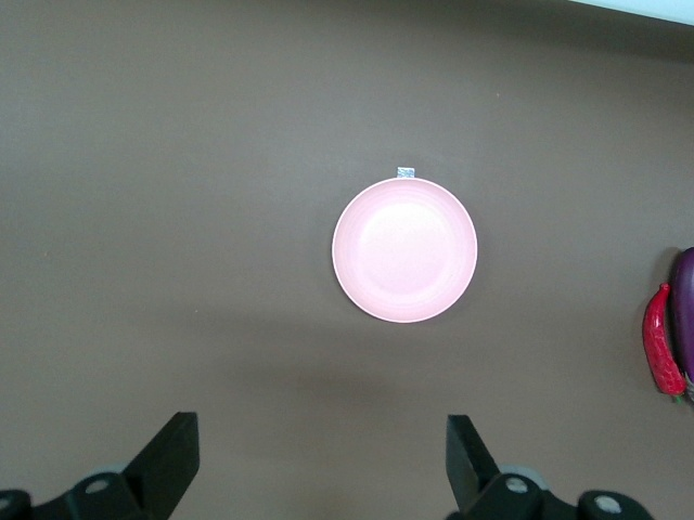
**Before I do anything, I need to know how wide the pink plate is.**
7.9in

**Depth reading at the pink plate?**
23.2in

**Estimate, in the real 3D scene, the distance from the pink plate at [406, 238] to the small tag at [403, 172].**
3.6in

